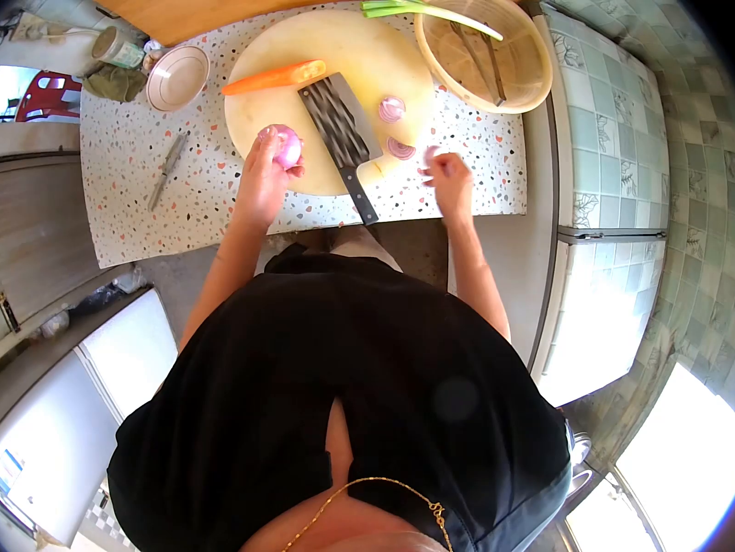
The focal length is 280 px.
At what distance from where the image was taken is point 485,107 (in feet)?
1.401

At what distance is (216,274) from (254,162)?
15.3cm

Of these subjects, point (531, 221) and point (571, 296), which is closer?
point (571, 296)

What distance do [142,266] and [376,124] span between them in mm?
1497

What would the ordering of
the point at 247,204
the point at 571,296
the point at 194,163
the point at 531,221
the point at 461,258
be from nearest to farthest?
the point at 247,204 < the point at 461,258 < the point at 194,163 < the point at 571,296 < the point at 531,221

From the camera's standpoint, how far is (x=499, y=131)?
557 mm

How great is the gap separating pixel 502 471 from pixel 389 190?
0.547m

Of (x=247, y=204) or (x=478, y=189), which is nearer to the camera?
(x=247, y=204)

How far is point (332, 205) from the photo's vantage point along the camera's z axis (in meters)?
0.588

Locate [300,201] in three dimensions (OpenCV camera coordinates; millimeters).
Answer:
(-141, -158, 574)

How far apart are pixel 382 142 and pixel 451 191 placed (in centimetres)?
17.8

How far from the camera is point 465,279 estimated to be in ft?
1.366

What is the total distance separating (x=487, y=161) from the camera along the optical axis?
58.1 cm

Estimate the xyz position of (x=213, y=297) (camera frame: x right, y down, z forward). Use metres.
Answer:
(-0.200, 0.028, 0.330)

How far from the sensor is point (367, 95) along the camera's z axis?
45.7 cm

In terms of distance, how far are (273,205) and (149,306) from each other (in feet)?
4.090

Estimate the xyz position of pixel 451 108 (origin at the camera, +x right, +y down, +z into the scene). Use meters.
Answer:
(0.193, -0.371, 0.531)

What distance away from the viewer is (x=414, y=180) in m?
0.581

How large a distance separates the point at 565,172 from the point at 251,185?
2.055 ft

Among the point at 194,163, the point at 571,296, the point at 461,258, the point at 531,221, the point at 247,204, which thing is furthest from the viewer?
the point at 531,221

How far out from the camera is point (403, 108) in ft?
1.538

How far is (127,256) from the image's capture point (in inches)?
21.73

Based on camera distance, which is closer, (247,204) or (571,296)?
(247,204)
